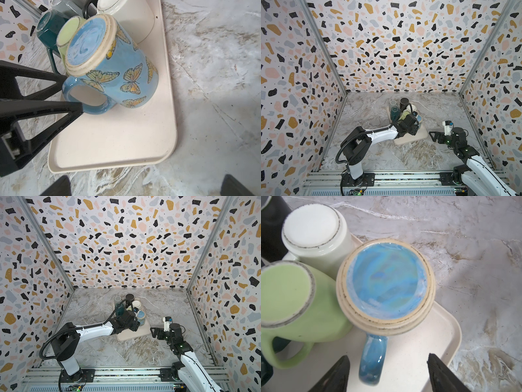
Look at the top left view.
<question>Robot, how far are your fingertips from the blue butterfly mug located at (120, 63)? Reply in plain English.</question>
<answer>From the end effector fingertips to the blue butterfly mug located at (120, 63) it is 12.6cm.</answer>
